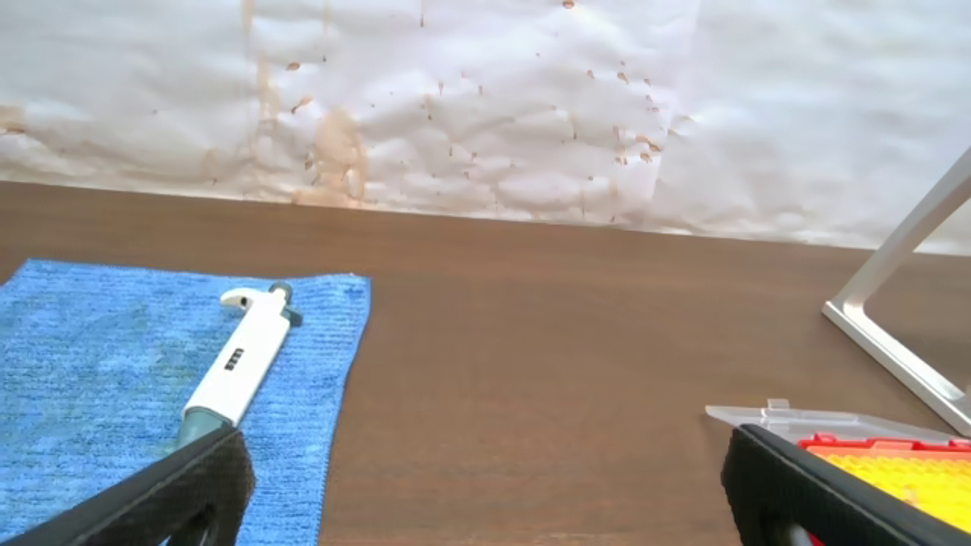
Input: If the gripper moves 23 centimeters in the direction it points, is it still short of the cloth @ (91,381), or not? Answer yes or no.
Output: No.
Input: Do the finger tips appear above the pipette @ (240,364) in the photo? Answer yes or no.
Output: No.
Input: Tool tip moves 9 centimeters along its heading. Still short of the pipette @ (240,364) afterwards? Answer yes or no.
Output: Yes.
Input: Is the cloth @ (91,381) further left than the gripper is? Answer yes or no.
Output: Yes.
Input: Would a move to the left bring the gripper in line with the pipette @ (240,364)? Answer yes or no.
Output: Yes.
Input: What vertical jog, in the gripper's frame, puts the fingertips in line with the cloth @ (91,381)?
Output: Down 13.0 centimeters.
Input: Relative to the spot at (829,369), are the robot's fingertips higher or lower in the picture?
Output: Lower.
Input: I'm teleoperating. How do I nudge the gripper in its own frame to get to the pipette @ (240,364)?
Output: Left 16.4 centimeters, down 11.9 centimeters and forward 17.7 centimeters.
